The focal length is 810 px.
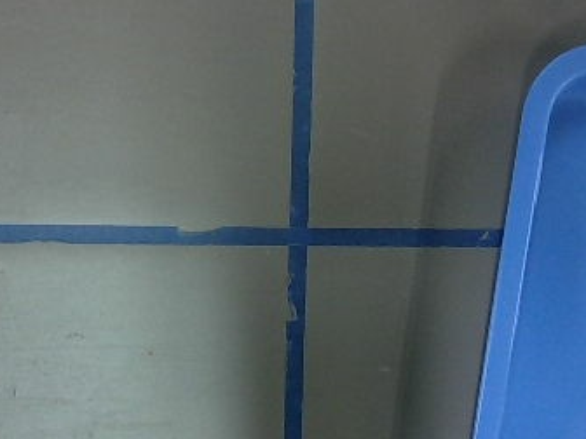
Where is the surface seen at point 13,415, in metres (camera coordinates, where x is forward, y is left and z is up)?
(0.429, 0.152, -0.106)

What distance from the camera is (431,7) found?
1.402ft

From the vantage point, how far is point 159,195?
1.392 ft

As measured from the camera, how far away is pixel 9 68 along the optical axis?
411mm

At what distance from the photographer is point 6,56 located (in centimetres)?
41.1

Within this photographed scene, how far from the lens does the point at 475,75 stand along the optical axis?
0.433m

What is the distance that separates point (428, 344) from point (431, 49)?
0.158 meters

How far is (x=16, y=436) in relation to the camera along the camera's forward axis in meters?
0.430

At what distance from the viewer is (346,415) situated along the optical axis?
1.461ft

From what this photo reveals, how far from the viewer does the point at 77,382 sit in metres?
0.430

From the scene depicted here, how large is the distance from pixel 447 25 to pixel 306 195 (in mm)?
114

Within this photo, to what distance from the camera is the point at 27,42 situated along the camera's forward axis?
0.411m

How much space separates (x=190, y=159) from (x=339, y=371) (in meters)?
0.141

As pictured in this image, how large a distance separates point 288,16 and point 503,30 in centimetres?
11.2

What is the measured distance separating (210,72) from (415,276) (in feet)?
0.505

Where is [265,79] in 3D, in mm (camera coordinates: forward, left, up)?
(423, 14, 72)

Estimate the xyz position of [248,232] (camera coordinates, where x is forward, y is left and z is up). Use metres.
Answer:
(0.430, 0.024, -0.007)

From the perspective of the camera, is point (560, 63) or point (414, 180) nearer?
point (560, 63)

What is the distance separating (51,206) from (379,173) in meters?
0.173

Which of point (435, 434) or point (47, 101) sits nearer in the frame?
point (47, 101)
